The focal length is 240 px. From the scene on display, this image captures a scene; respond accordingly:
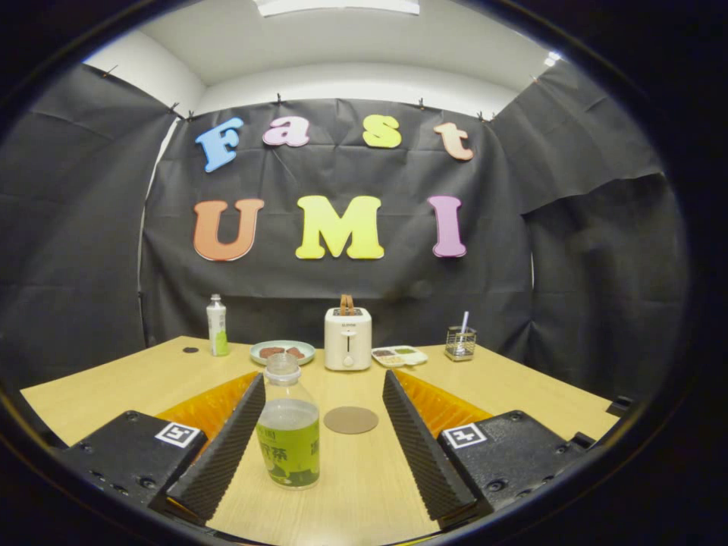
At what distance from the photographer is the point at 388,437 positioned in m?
0.287

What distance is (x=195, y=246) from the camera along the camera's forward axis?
2.585 feet

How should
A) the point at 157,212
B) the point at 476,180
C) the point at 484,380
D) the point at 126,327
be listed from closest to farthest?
the point at 484,380 → the point at 126,327 → the point at 157,212 → the point at 476,180

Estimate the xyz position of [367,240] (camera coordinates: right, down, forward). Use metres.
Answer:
(0.014, -0.135, 0.893)

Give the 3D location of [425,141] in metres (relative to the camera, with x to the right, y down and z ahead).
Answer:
(0.313, -0.707, 0.969)

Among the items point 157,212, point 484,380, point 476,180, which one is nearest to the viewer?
point 484,380

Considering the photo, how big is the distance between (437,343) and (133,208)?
142.3 cm

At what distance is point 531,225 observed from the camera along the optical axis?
948mm

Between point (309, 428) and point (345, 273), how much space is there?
729 mm

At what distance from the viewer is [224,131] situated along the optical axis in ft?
2.784

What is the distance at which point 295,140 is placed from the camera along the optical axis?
87.9 cm

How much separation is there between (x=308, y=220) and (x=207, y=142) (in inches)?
28.60

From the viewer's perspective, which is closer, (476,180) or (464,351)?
(464,351)

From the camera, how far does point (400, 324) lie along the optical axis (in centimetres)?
88.3

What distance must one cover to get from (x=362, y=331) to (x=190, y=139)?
1295 mm

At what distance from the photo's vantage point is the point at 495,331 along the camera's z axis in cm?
92.9

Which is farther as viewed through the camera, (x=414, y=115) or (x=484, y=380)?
(x=414, y=115)

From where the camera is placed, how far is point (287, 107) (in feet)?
2.942

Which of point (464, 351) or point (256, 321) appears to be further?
point (256, 321)

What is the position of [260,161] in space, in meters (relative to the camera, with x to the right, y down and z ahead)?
(-0.416, -0.549, 0.860)

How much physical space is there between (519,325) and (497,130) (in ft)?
4.002

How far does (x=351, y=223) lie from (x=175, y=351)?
2.608 feet

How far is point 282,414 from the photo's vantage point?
0.149m
